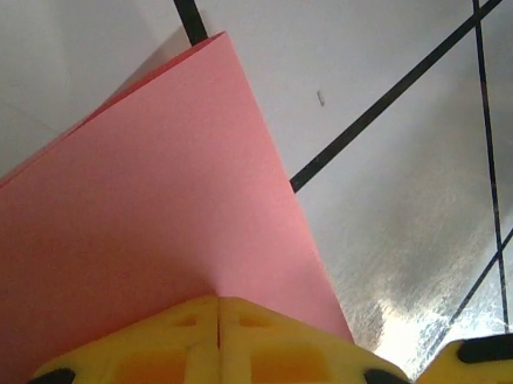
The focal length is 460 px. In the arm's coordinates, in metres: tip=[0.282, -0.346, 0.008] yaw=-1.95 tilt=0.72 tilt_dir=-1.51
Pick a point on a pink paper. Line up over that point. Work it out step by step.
Pink paper: pixel (161, 204)
Going straight down, the gripper lands at: (210, 319)
Error right in the image ~ -0.014 m
Error up in the image ~ 0.028 m
Image right, in the arm's axes = (cos(yaw), sin(yaw)) = (cos(-1.95), sin(-1.95)) = (-0.370, -0.929)
Image up, in the arm's axes = (-sin(yaw), cos(yaw)) = (0.929, -0.370)
Move = error right * image right + error up * image up = -0.014 * (-0.370, -0.929) + 0.028 * (0.929, -0.370) = (0.031, 0.003) m
Target = tip + move = (0.282, -0.346) + (0.031, 0.003) = (0.313, -0.343) m
Length of the move = sqrt(0.031**2 + 0.003**2) = 0.031 m
Lined up before moving (within 0.02 m)? 0.031 >= 0.02, so no
